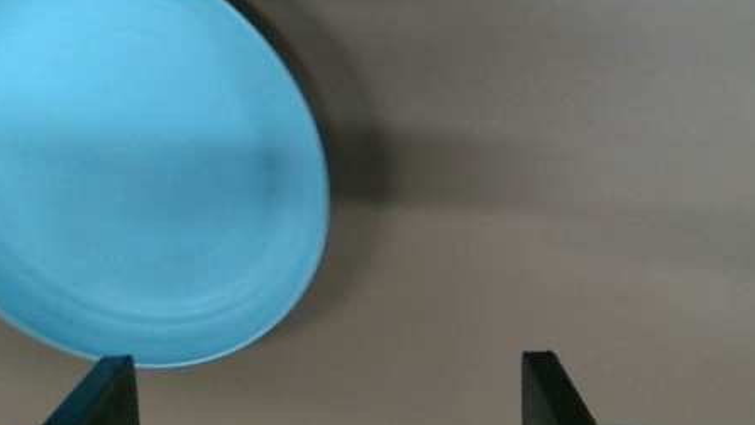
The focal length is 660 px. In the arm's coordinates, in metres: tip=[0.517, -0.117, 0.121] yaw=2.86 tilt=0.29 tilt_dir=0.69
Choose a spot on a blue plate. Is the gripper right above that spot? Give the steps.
Blue plate: pixel (100, 146)
Spot straight below the gripper: (397, 154)
Gap right in the image ≈ -0.137 m
Gap up in the image ≈ -0.001 m
Image right, in the arm's axes = (cos(yaw), sin(yaw)) = (cos(2.86), sin(2.86)) = (-0.961, 0.278)
Image up, in the arm's axes = (-sin(yaw), cos(yaw)) = (-0.278, -0.961)
Move = gap right × image right + gap up × image up = -0.137 × (-0.961, 0.278) + (-0.001) × (-0.278, -0.961) = (0.132, -0.037) m
Goal = tip + move = (0.517, -0.117) + (0.132, -0.037) = (0.649, -0.154) m
Length of the move = √(0.132² + (-0.037)²) = 0.137 m
Lined up (within 0.02 m)? 0.137 ≥ 0.02, so no
